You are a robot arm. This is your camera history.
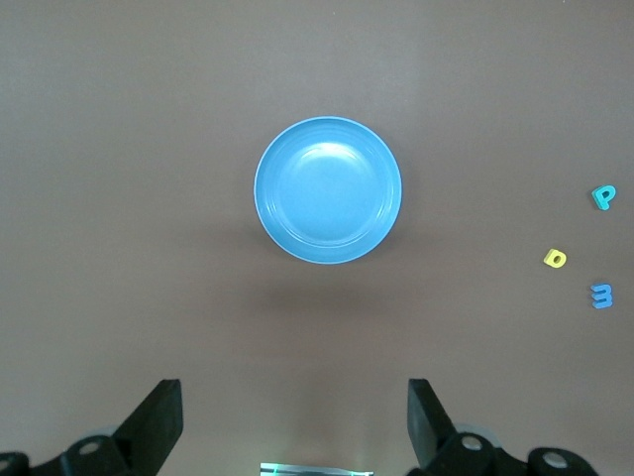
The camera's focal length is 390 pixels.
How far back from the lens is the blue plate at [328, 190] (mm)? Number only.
533
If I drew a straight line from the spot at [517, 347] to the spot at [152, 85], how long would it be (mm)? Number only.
650
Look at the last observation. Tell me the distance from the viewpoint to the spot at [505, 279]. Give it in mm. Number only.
561
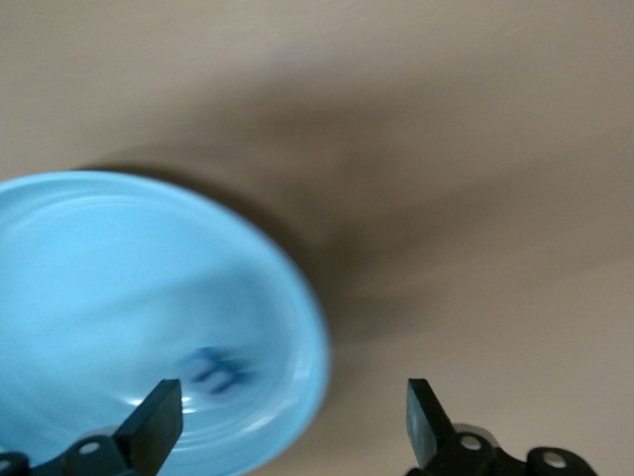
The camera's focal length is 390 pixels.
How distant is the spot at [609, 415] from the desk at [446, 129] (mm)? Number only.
236
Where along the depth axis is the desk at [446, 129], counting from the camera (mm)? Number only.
174
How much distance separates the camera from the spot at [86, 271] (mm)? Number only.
191
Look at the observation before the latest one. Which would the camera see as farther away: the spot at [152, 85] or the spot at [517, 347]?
spot at [517, 347]
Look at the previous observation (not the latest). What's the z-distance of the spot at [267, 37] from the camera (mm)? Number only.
490
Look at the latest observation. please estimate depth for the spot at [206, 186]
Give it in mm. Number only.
179
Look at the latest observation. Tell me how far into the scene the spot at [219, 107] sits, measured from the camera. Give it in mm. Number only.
165
